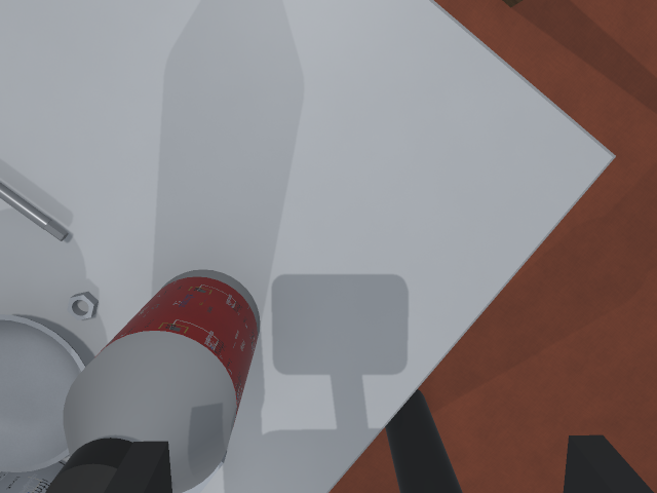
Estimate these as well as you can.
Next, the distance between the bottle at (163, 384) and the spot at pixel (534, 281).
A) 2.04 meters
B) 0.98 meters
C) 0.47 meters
B
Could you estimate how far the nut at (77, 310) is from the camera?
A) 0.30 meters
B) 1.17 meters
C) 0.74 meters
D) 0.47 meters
A
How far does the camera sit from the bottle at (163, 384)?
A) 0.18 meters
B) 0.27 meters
A
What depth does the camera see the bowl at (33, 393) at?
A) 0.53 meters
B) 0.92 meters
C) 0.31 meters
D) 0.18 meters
C
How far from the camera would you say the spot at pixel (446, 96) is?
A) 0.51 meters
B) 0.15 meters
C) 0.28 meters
C
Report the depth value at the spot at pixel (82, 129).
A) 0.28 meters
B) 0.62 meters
A
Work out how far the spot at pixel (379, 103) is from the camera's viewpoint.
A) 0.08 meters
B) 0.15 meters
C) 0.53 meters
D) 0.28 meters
D
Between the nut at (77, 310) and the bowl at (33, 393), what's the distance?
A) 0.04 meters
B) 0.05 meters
B
